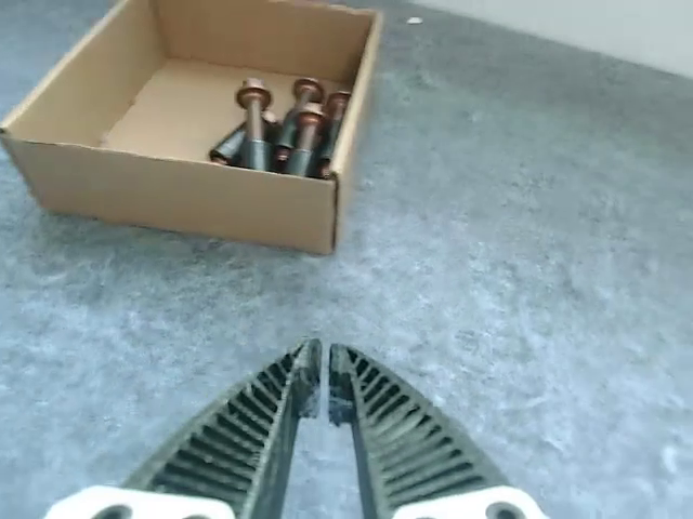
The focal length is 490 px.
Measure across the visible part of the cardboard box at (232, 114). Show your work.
True size ≈ 15.2 cm
Opposite edges: (38, 86), (356, 133)
Size in the image = √((356 − 38)² + (133 − 86)²) = 321 px
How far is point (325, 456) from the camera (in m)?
0.183
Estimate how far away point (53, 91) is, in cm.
23.5
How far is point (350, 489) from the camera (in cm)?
17.6
